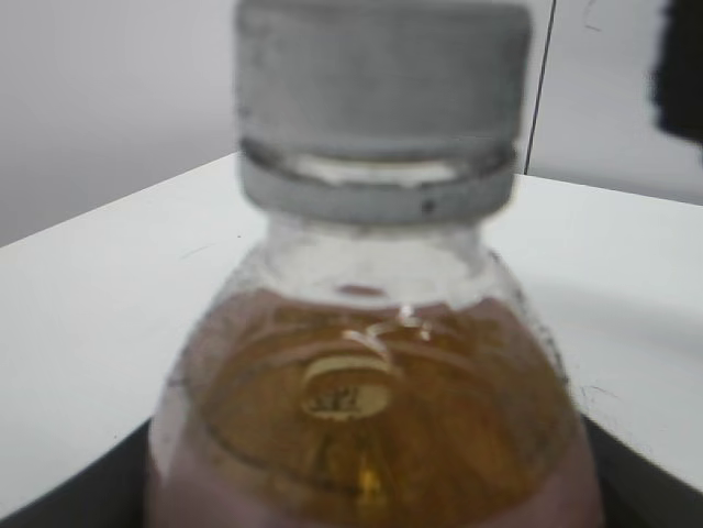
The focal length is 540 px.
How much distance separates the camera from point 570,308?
35.8 cm

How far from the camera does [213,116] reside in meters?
0.74

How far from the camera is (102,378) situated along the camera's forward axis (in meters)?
0.29

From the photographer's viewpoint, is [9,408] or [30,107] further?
[30,107]

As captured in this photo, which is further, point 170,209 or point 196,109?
point 196,109

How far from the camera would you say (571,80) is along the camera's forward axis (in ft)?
1.77

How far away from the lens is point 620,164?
548mm

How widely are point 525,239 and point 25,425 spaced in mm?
366

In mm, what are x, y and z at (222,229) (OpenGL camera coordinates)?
(-111, 14, -465)

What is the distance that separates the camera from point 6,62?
0.53 meters

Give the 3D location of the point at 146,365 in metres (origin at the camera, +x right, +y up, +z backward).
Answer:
(-0.115, -0.067, -0.304)

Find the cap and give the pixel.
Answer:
[379,92]

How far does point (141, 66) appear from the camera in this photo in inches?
25.27

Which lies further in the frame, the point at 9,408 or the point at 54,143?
the point at 54,143

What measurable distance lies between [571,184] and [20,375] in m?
0.51

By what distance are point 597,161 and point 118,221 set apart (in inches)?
18.40

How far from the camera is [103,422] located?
0.26 m
